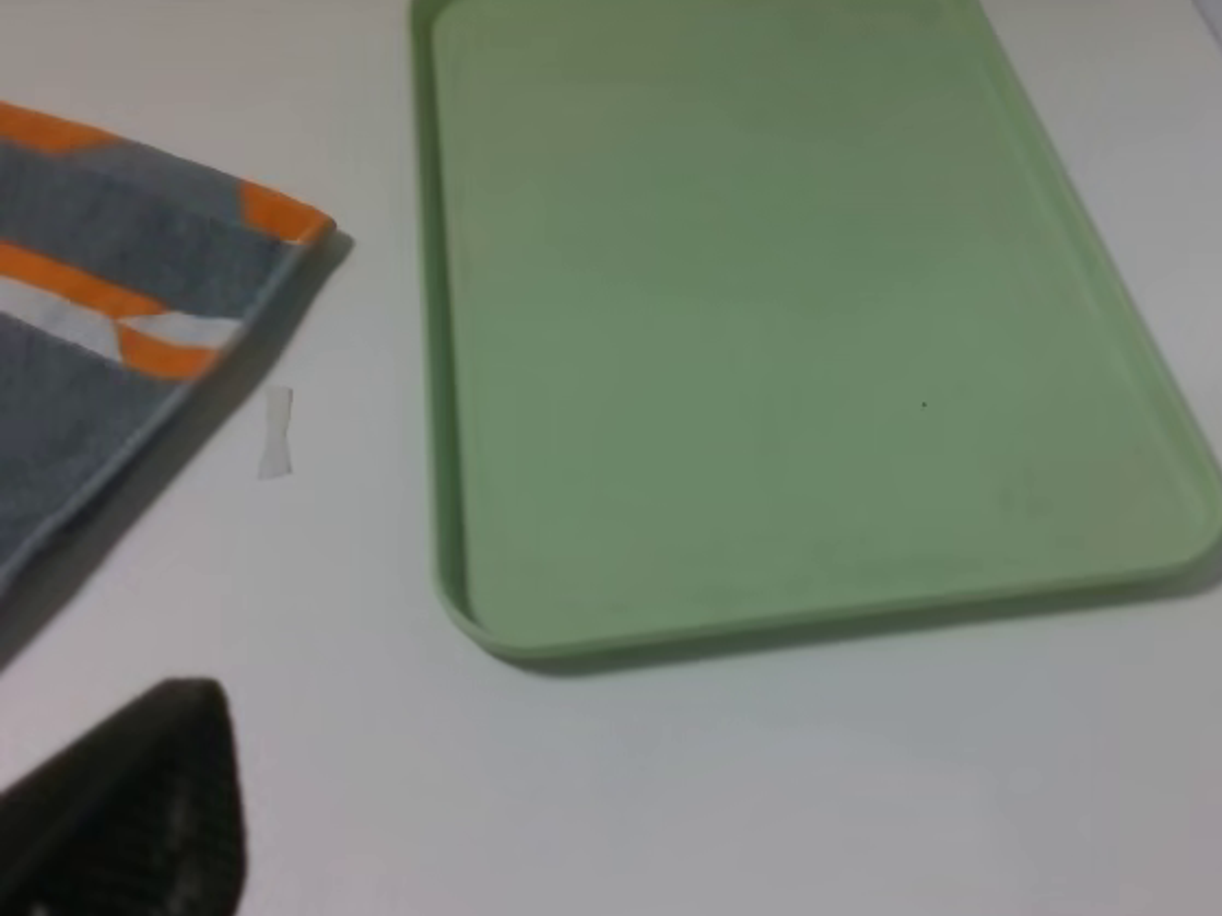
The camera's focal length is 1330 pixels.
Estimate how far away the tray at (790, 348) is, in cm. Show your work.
Real span ≈ 25.3 cm
Opposite edges: (430, 321), (1104, 253)
Span in the image = √((1104 - 430)² + (321 - 253)²) = 677 px
Depth = focal length · real span / span in the image = 1330 · 25.3 / 677 = 49.7 cm
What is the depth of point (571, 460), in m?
0.447
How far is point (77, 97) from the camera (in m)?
0.559
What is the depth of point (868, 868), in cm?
36.8
